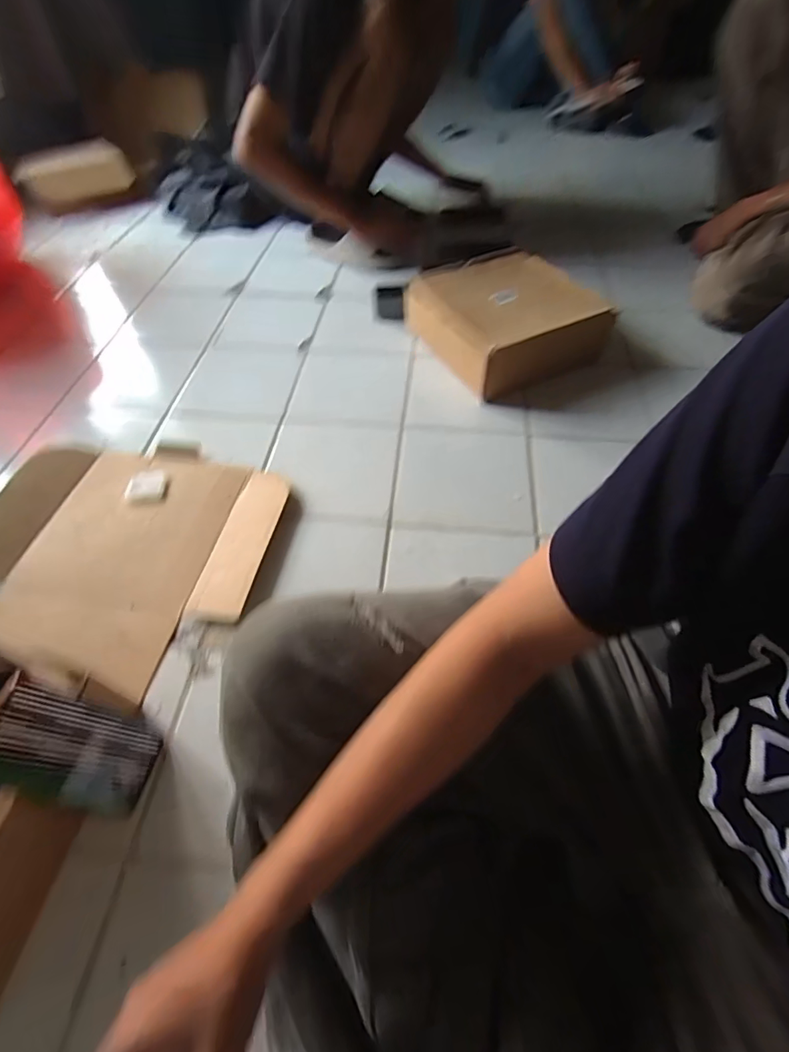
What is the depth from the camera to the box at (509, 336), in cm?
88.6
